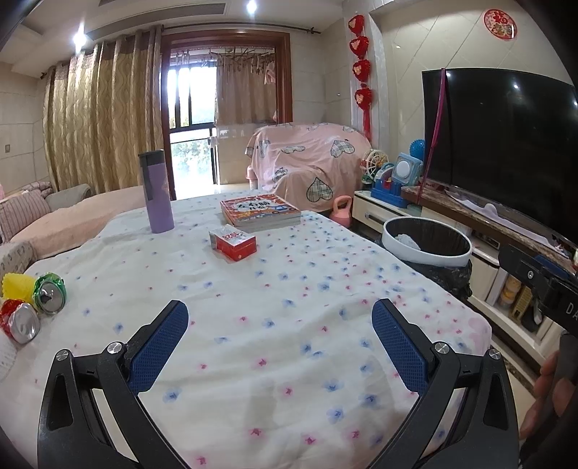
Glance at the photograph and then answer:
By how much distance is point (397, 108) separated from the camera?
4.441ft

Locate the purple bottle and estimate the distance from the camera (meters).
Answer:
(156,190), 0.437 meters

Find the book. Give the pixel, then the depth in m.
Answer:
(261, 213), 0.495 m

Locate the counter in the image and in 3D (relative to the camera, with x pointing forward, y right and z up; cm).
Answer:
[274, 288], at (29.7, -0.5, -6.9)

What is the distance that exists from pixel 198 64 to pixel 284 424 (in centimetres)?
384.2

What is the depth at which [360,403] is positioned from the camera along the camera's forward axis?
0.448 ft

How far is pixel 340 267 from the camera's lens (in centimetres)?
34.0

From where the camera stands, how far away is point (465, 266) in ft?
0.941

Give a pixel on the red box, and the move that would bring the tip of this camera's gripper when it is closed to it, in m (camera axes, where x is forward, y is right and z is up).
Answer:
(234,241), offset (0.237, -0.072, 0.027)

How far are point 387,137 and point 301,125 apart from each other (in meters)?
0.960

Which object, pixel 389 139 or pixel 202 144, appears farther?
pixel 202 144

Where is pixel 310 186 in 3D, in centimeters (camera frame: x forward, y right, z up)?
(156.0, 23.2, 36.0)

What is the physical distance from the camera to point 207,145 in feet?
11.032

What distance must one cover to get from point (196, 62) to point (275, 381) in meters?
3.704

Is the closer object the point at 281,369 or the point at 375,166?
the point at 281,369

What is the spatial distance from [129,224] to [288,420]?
616 mm

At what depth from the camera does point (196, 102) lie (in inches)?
120.18

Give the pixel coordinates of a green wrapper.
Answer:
[50,291]

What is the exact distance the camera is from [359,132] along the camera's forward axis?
5.506 ft

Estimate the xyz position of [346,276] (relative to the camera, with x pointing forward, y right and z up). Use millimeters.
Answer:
(313, 102, -59)

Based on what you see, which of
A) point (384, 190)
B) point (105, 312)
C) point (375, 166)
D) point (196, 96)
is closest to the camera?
point (105, 312)

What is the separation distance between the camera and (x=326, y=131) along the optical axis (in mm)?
1773

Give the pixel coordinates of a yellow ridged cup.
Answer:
[15,286]
